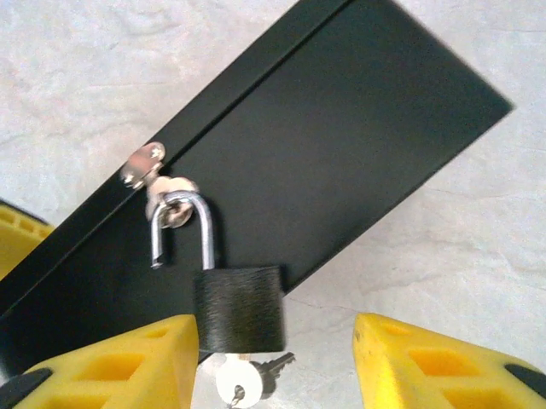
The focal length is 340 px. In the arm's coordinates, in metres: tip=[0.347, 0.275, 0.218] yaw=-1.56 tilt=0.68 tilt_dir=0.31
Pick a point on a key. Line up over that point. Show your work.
Key: pixel (247, 379)
Going straight down, the gripper lands at: (328, 288)
Gap right in the picture ≈ -0.018 m
Gap up in the picture ≈ -0.024 m
Picture right, in the arm's axes = (cos(yaw), sin(yaw)) = (cos(-1.56), sin(-1.56)) = (0.011, -1.000)
Picture up, in the arm's axes = (-sin(yaw), cos(yaw)) = (1.000, 0.011)
Move = gap right × picture right + gap up × picture up = -0.018 × (0.011, -1.000) + (-0.024) × (1.000, 0.011) = (-0.024, 0.018) m
Goal = tip + move = (0.347, 0.275) + (-0.024, 0.018) = (0.323, 0.293) m
Length of the move = √((-0.024)² + 0.018²) = 0.030 m
Lined up already (within 0.02 m)? 0.030 ≥ 0.02, so no
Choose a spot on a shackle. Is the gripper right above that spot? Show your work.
Shackle: pixel (207, 235)
Going straight down, the gripper lands at: (328, 288)
Gap right in the picture ≈ -0.038 m
Gap up in the picture ≈ 0.031 m
Picture right, in the arm's axes = (cos(yaw), sin(yaw)) = (cos(-1.56), sin(-1.56)) = (0.011, -1.000)
Picture up, in the arm's axes = (-sin(yaw), cos(yaw)) = (1.000, 0.011)
Move = gap right × picture right + gap up × picture up = -0.038 × (0.011, -1.000) + 0.031 × (1.000, 0.011) = (0.031, 0.038) m
Goal = tip + move = (0.347, 0.275) + (0.031, 0.038) = (0.378, 0.313) m
Length of the move = √(0.031² + 0.038²) = 0.049 m
Lined up (within 0.02 m)? 0.049 ≥ 0.02, so no
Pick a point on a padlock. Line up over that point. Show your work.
Padlock: pixel (239, 307)
Going straight down, the gripper lands at: (328, 288)
Gap right in the picture ≈ -0.022 m
Gap up in the picture ≈ 0.003 m
Picture right, in the arm's axes = (cos(yaw), sin(yaw)) = (cos(-1.56), sin(-1.56)) = (0.011, -1.000)
Picture up, in the arm's axes = (-sin(yaw), cos(yaw)) = (1.000, 0.011)
Move = gap right × picture right + gap up × picture up = -0.022 × (0.011, -1.000) + 0.003 × (1.000, 0.011) = (0.003, 0.022) m
Goal = tip + move = (0.347, 0.275) + (0.003, 0.022) = (0.350, 0.297) m
Length of the move = √(0.003² + 0.022²) = 0.022 m
Lined up already (within 0.02 m)? 0.022 ≥ 0.02, so no
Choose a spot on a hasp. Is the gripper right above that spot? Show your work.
Hasp: pixel (145, 162)
Going straight down, the gripper lands at: (328, 288)
Gap right in the picture ≈ -0.068 m
Gap up in the picture ≈ 0.067 m
Picture right, in the arm's axes = (cos(yaw), sin(yaw)) = (cos(-1.56), sin(-1.56)) = (0.011, -1.000)
Picture up, in the arm's axes = (-sin(yaw), cos(yaw)) = (1.000, 0.011)
Move = gap right × picture right + gap up × picture up = -0.068 × (0.011, -1.000) + 0.067 × (1.000, 0.011) = (0.066, 0.069) m
Goal = tip + move = (0.347, 0.275) + (0.066, 0.069) = (0.413, 0.344) m
Length of the move = √(0.066² + 0.069²) = 0.095 m
Lined up (within 0.02 m)? 0.095 ≥ 0.02, so no
